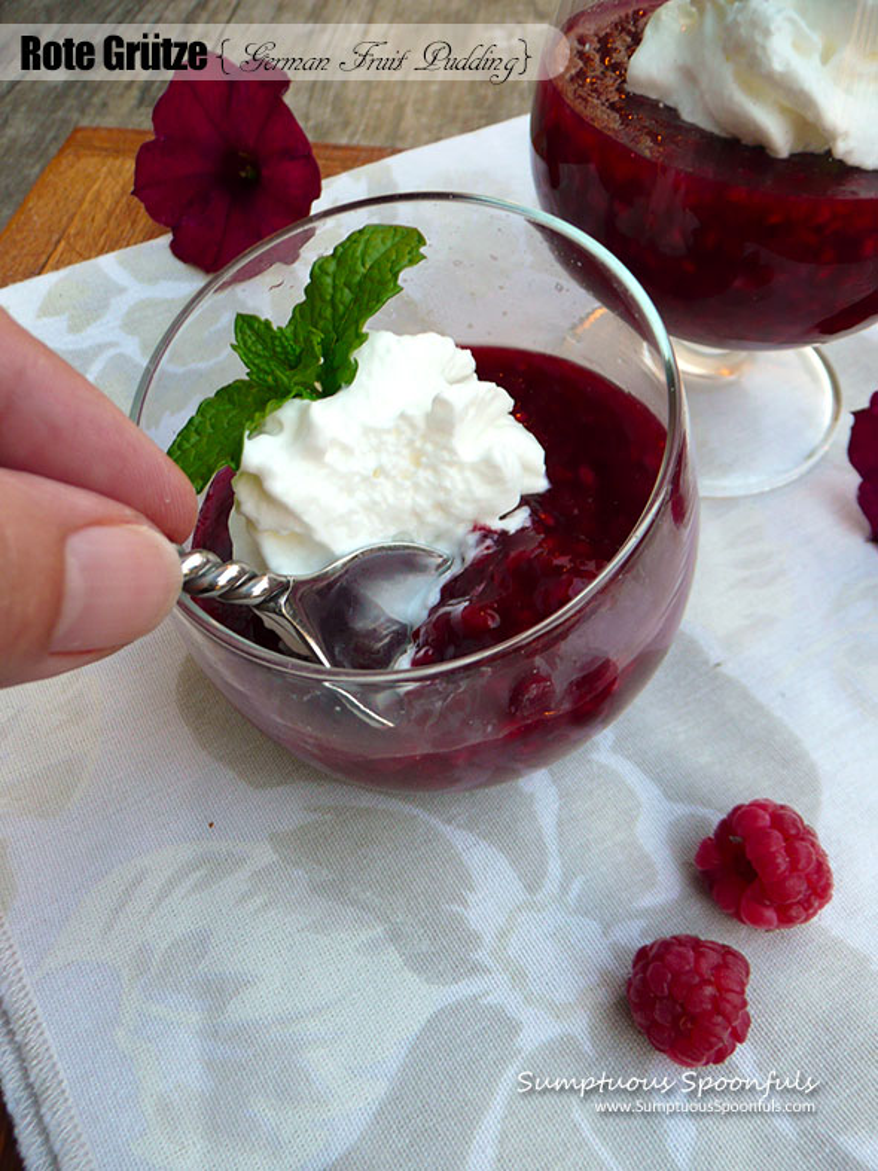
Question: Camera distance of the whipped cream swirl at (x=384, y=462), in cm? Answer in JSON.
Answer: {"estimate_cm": 23.6}

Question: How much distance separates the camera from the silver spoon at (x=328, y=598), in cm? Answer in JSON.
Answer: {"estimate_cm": 23.2}

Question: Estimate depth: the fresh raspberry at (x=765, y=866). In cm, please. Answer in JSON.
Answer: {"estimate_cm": 23.6}

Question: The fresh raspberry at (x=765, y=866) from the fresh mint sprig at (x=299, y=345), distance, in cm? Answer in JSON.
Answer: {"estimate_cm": 10.3}

